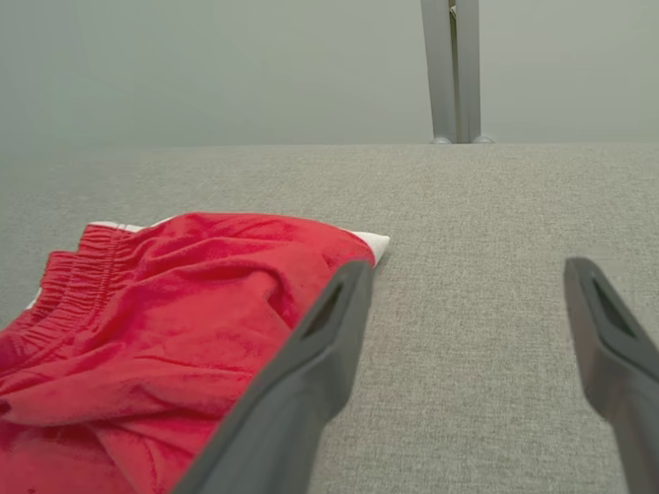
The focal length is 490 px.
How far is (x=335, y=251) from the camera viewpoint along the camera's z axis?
263mm

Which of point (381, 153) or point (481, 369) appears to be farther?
point (381, 153)

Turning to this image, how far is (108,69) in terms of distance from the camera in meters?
0.849

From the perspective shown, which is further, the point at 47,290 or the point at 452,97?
the point at 452,97

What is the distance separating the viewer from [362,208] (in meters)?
0.356

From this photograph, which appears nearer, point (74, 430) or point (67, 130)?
point (74, 430)

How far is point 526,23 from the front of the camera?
1.971 ft

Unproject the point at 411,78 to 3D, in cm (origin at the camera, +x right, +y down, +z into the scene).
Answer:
(11.9, -24.7, 69.8)

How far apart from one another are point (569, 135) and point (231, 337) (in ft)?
2.080

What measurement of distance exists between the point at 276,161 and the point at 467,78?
0.360 meters

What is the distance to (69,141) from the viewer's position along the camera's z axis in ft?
3.165

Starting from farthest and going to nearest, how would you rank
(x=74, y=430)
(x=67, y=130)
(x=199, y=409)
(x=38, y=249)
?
(x=67, y=130) → (x=38, y=249) → (x=74, y=430) → (x=199, y=409)

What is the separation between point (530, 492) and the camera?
0.582ft

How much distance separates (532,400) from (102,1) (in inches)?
32.61

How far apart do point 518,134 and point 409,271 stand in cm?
50.4

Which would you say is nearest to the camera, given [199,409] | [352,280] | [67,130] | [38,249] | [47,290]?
[352,280]

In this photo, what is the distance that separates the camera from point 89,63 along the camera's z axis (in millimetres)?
854

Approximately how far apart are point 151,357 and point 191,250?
0.248 feet

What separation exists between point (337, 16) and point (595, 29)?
13.83 inches

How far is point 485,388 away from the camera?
0.216m

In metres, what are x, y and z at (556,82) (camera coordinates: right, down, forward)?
(0.316, -0.234, 0.629)

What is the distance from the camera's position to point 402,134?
29.73 inches

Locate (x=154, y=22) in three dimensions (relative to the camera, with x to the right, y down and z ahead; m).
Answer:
(-0.249, -0.329, 0.775)
